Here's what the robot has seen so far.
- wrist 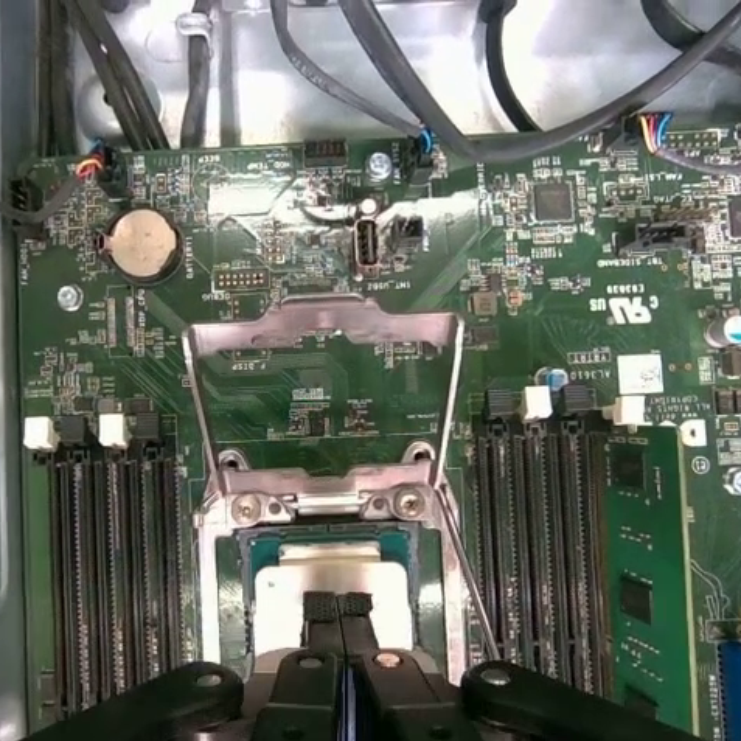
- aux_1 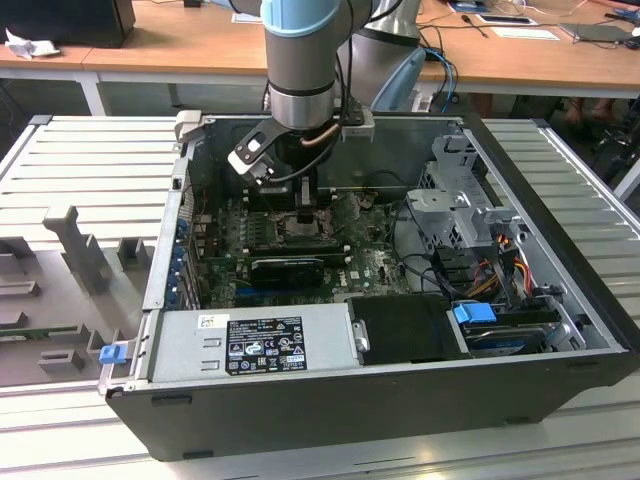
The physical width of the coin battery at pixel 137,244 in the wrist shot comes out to 2 cm.
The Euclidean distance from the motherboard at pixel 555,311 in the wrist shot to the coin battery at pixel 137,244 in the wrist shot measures 12 cm.
